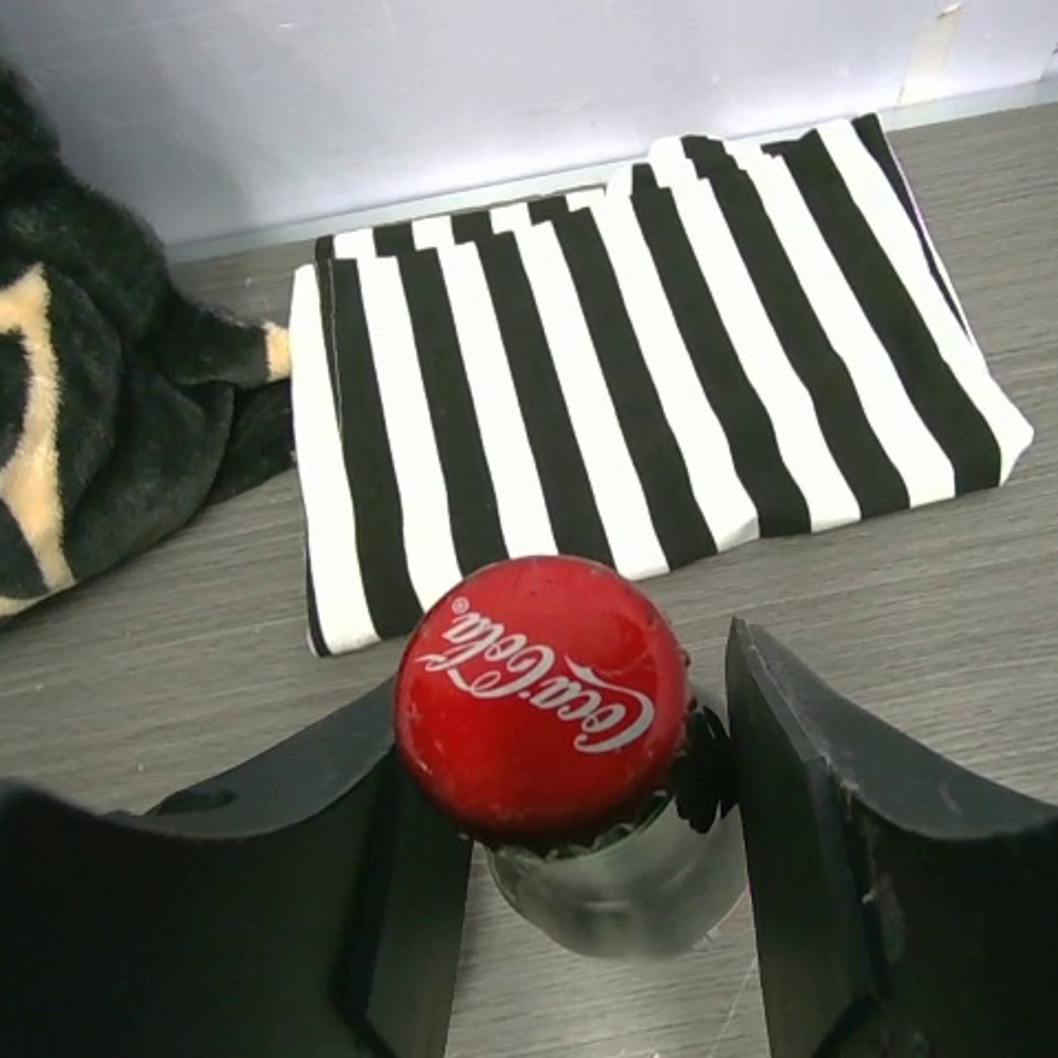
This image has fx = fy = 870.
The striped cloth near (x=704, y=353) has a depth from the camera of 37 centimeters.
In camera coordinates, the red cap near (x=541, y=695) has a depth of 7 centimeters.
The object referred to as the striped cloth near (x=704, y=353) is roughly 28 centimeters long.
